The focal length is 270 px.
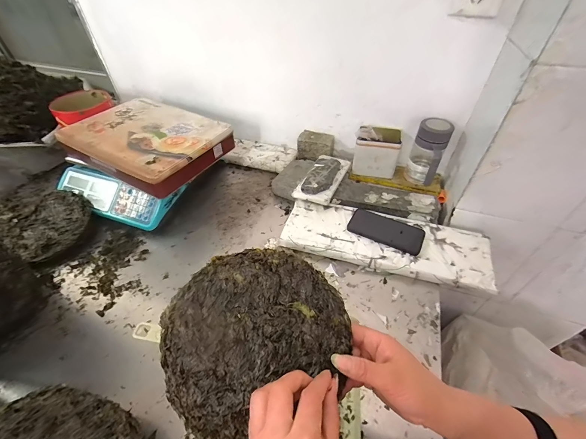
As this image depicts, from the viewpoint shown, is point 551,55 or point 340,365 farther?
point 551,55

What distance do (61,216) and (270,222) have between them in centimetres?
51.8

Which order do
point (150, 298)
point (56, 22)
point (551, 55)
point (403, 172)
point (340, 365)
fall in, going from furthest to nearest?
point (56, 22)
point (403, 172)
point (150, 298)
point (551, 55)
point (340, 365)

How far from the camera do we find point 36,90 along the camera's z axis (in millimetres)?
892

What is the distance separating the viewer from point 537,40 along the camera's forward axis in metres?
0.444

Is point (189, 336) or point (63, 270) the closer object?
point (189, 336)

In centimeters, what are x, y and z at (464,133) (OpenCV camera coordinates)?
(44.9, -22.5, 71.6)

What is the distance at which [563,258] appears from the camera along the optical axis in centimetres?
66.5

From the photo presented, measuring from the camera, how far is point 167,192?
24.72 inches

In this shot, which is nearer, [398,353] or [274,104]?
[398,353]

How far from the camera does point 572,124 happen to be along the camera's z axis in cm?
50.6

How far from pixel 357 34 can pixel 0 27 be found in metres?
1.508

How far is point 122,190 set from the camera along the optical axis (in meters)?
0.717

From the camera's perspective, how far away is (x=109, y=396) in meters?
0.441

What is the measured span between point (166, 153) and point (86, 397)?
19.42 inches

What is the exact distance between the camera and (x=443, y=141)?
68.5 centimetres

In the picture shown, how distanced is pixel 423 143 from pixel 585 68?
0.302 meters

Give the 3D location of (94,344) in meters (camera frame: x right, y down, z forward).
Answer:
(-0.366, 0.230, 0.504)

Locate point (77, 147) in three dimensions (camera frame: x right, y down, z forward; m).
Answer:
(-0.546, -0.182, 0.694)

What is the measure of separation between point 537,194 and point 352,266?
41.0 cm

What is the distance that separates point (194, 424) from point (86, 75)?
137.6cm

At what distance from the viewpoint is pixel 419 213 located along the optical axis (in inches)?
26.54

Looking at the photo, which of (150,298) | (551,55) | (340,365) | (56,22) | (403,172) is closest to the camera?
(340,365)
